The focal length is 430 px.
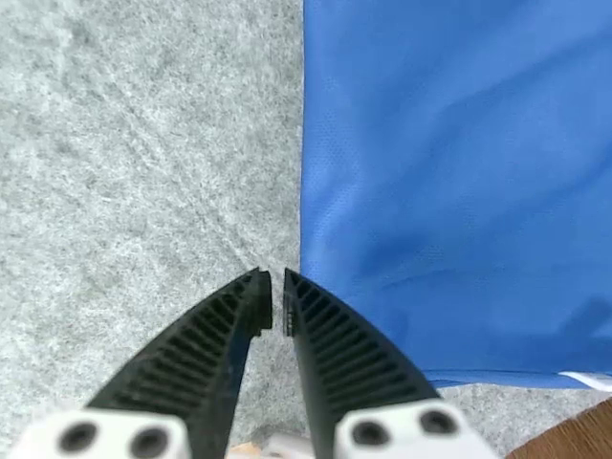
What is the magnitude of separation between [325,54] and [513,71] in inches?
2.42

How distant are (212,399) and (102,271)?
13.9 centimetres

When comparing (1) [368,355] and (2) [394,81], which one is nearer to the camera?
(1) [368,355]

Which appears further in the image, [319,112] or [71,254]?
[71,254]

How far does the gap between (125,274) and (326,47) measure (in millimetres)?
136

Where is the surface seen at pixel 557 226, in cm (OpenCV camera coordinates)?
(9.3, 0.1, 15.7)

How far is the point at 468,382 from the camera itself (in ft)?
0.544

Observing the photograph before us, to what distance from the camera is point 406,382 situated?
0.291 feet

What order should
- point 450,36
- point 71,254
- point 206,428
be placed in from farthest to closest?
point 71,254 → point 450,36 → point 206,428

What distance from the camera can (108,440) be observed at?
0.073 m

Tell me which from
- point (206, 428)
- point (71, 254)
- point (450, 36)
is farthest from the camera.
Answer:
point (71, 254)

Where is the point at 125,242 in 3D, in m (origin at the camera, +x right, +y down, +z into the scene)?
(-0.080, 0.009, 0.199)

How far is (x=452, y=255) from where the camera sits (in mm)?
162

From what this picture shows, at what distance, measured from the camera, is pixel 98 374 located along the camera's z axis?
22.3 centimetres

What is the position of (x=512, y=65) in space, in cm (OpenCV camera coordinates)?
(6.9, -5.1, 14.2)

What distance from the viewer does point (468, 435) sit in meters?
0.075

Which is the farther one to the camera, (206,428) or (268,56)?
(268,56)

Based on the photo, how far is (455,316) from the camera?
167 millimetres

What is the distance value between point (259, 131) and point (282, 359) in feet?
0.361

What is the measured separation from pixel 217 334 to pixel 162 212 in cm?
10.4

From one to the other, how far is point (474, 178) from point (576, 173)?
3.4 cm

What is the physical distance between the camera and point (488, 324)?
16.7 centimetres

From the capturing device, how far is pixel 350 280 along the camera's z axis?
0.538 feet
